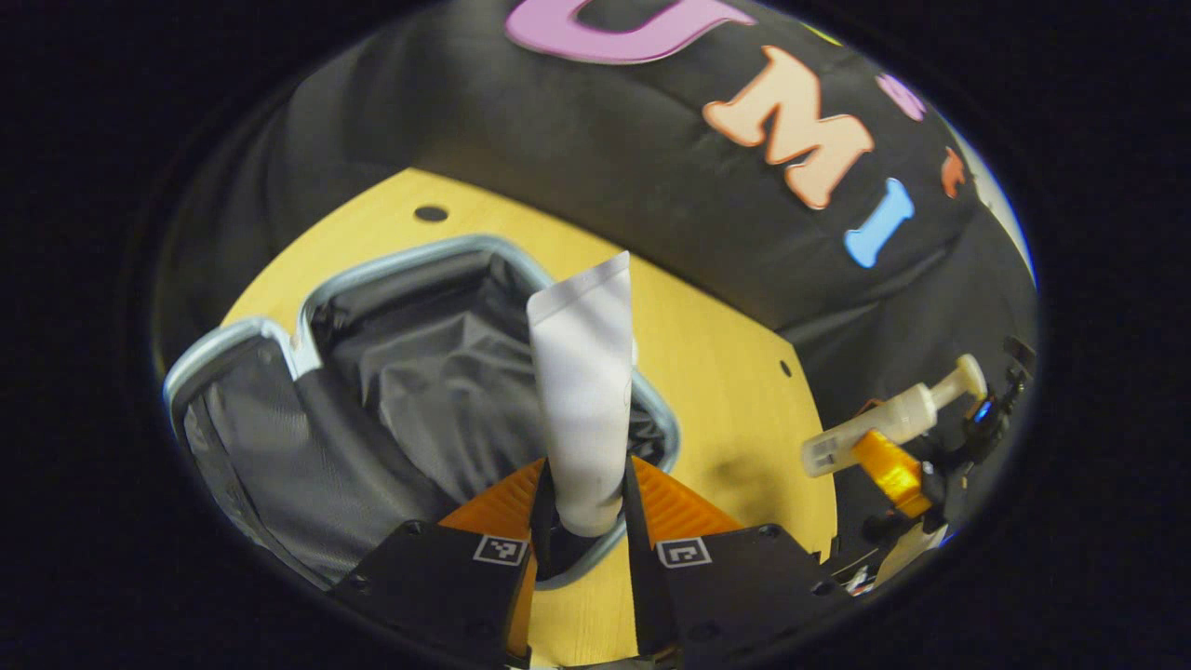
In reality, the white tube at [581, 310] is 2.9 centimetres wide.
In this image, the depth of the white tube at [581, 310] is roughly 8.2 centimetres.
